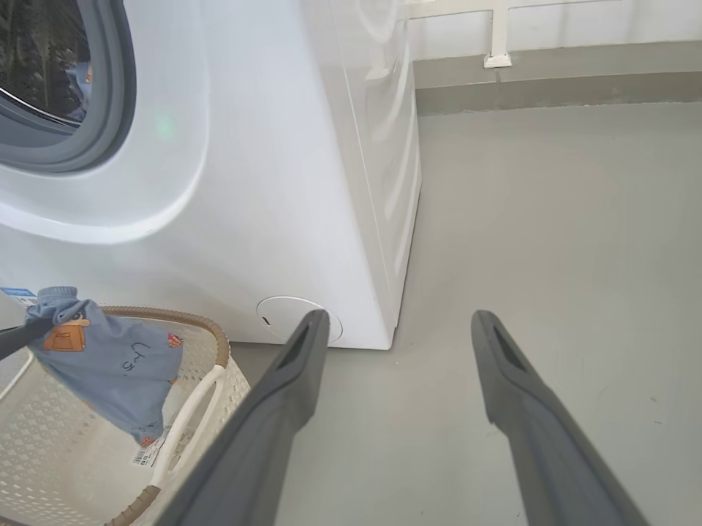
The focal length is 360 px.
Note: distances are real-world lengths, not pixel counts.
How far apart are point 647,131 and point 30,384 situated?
112.5cm

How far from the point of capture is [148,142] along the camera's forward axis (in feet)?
0.986

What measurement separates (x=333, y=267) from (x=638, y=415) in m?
0.351

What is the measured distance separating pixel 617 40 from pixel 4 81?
1.239 m

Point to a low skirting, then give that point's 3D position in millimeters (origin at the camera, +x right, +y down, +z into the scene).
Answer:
[615,81], at (639, -443, 798)

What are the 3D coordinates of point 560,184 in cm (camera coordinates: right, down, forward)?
(39.1, -14.7, 63.6)

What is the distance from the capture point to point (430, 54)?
3.140 feet

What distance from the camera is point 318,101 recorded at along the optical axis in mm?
221

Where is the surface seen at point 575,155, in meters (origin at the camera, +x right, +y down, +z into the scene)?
(0.462, -0.223, 0.697)

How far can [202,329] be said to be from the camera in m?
0.395

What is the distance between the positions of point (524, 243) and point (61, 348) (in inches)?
22.46

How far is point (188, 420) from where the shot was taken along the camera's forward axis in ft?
0.960

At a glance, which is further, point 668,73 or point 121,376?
point 668,73

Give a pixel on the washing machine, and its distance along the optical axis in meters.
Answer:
(250, 183), 0.285 meters

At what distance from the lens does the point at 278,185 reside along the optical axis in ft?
0.917

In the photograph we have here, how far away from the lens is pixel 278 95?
0.225 m

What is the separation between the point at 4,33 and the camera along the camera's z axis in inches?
17.48

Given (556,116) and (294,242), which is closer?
(294,242)

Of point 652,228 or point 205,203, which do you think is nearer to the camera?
point 205,203
